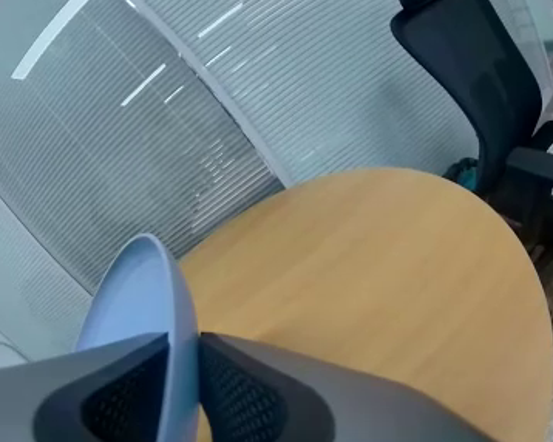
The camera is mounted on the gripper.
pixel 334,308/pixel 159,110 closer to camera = pixel 334,308
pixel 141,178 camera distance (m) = 0.796
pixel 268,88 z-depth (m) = 0.803
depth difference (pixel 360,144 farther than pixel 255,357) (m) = 0.888
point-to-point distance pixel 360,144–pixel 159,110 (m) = 0.802
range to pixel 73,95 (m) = 0.600
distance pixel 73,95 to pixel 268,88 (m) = 0.760
